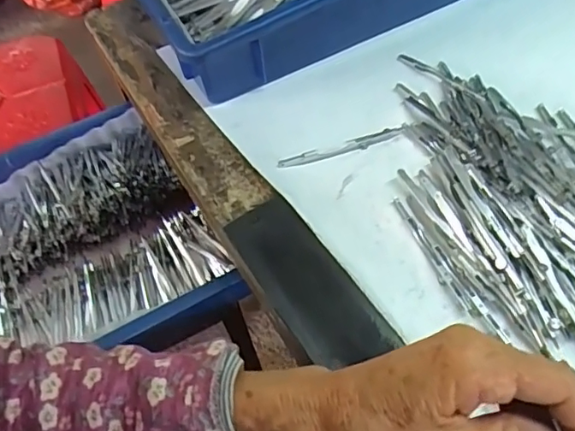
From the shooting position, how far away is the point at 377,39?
0.54m

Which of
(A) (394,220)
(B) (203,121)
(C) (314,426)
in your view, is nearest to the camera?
(C) (314,426)

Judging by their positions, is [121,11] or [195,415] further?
[121,11]

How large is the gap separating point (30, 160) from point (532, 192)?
577mm

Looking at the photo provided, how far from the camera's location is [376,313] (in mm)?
358

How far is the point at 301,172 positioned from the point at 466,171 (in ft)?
0.42

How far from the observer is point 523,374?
20.8 cm

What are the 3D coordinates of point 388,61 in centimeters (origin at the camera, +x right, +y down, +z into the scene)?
(9.8, -14.8, 52.3)

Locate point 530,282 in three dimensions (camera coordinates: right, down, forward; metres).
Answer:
(0.160, 0.044, 0.358)

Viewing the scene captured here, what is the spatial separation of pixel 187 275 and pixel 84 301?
0.11 metres

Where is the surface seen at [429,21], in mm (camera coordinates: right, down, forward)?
(143, -194, 542)

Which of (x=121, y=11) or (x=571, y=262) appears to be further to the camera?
(x=121, y=11)

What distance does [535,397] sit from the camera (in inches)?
8.31

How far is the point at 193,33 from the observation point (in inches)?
19.69

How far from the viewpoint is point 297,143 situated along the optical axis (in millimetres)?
458

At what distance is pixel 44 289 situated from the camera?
1.934ft

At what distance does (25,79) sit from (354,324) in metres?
0.82

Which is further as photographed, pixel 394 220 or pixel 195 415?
pixel 394 220

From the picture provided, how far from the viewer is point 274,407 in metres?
0.24

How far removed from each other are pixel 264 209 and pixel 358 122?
11.7 cm

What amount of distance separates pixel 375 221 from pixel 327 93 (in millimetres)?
159

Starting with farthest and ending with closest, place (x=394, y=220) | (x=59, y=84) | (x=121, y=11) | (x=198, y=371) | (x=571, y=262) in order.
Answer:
(x=59, y=84) > (x=121, y=11) > (x=394, y=220) > (x=571, y=262) > (x=198, y=371)

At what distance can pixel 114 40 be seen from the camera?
59.7cm
